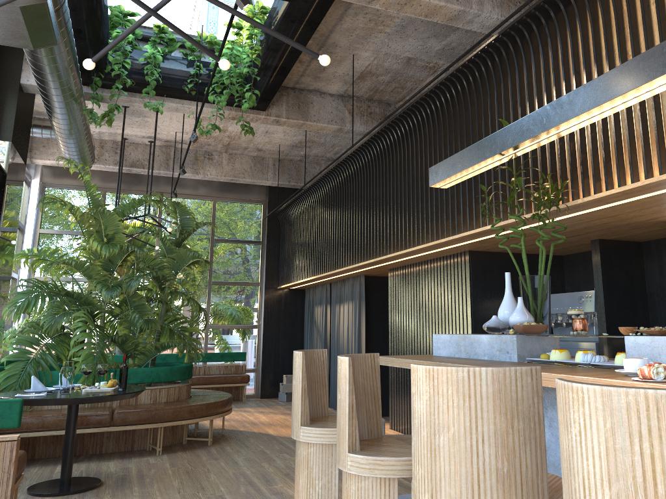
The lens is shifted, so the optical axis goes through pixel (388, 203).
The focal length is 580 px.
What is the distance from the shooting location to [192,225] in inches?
297

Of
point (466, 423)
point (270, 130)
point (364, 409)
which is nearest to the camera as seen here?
point (466, 423)

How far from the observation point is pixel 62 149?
295 inches

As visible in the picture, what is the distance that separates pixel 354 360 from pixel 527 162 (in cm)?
223

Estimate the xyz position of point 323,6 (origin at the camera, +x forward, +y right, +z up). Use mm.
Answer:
(5129, -576, 1747)

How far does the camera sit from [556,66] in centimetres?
414

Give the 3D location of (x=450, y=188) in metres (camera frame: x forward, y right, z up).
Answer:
(5.36, 0.58, 0.14)

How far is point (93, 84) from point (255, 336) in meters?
6.13

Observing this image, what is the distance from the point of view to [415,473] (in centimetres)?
194

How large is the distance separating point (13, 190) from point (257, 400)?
565 cm

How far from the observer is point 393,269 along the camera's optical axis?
7602 mm

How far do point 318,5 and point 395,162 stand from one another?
6.77 feet

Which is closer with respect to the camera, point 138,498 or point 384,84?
point 138,498

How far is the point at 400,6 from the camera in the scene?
16.4ft

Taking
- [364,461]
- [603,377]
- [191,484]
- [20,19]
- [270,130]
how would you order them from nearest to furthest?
[603,377] → [364,461] → [20,19] → [191,484] → [270,130]

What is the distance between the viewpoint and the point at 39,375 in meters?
5.90

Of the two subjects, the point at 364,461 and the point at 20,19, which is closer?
the point at 364,461

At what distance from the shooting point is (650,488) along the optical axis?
3.66ft

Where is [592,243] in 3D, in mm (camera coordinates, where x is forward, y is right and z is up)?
(5298, 1879, -367)

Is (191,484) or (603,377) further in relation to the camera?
(191,484)

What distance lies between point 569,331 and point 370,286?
11.7ft

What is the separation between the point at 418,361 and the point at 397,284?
12.9 ft

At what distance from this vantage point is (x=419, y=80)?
761cm
